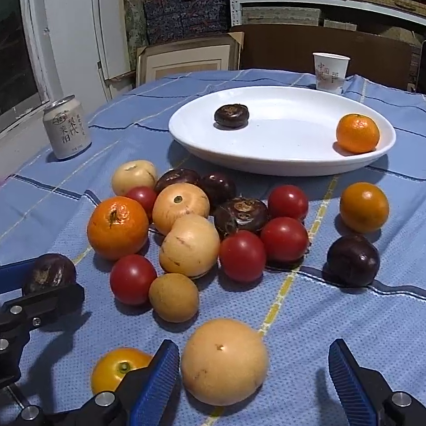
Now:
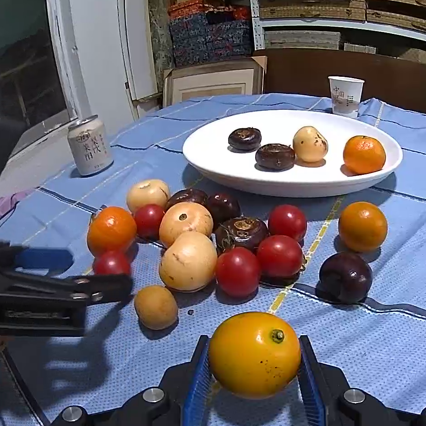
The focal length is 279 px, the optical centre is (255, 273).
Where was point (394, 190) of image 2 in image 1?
[387, 169]
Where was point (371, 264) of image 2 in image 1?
[375, 246]
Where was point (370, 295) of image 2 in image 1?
[376, 277]
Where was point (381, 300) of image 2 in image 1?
[386, 282]
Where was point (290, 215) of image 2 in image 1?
[291, 195]
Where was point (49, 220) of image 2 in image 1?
[28, 209]
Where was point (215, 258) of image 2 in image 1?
[218, 243]
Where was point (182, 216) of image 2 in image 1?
[177, 198]
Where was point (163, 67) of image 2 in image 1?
[136, 45]
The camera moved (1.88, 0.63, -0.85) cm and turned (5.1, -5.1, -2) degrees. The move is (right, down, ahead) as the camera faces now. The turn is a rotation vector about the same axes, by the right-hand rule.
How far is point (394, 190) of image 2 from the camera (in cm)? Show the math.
Match in image 1: (387, 169)
Lens distortion: too large to triangulate
Depth ≈ 26.5 cm
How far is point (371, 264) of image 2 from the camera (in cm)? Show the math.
Match in image 1: (375, 246)
Lens distortion: too large to triangulate
Depth ≈ 19.2 cm
